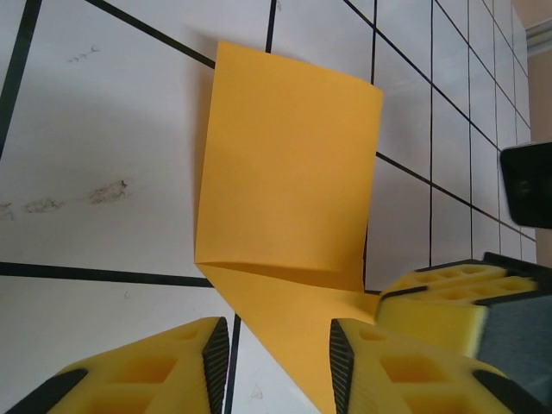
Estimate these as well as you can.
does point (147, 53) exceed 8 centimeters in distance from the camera yes
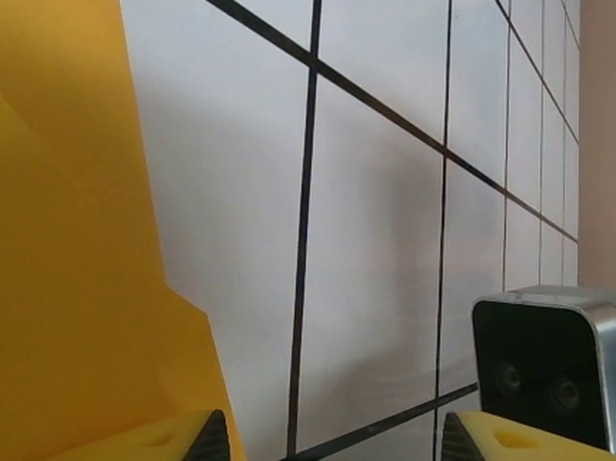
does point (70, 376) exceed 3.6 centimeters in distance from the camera yes
